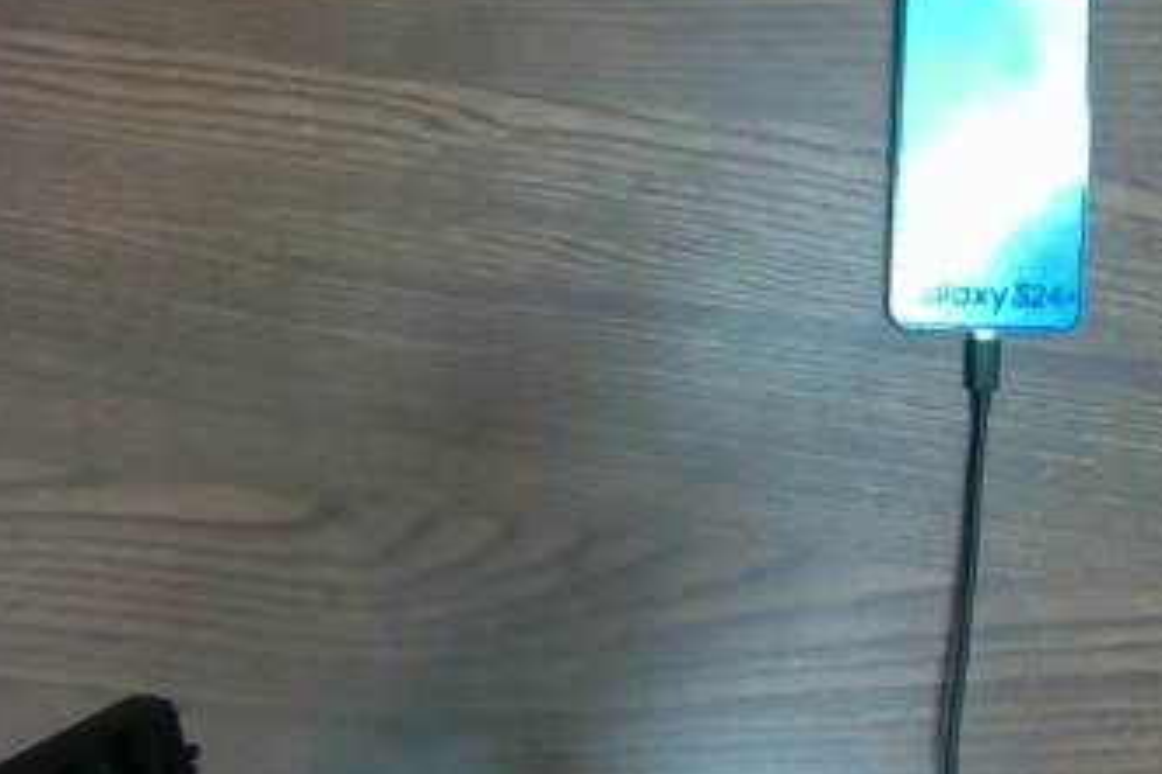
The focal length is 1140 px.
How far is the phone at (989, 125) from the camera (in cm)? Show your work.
Real size ≈ 7.6 cm
Opposite edges: (894, 123), (1090, 129)
Size in pixels = √((1090 - 894)² + (129 - 123)²) = 196 px
Depth = focal length × real size / size in pixels = 1140 × 7.6 / 196 = 44.2 cm
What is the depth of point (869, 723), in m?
0.444
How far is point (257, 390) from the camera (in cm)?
42.8
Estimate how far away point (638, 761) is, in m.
0.438
